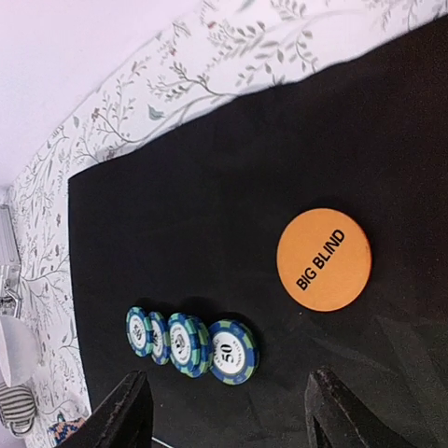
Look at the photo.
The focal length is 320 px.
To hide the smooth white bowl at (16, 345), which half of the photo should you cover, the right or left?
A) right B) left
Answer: B) left
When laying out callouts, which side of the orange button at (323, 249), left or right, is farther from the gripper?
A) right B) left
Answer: A) right
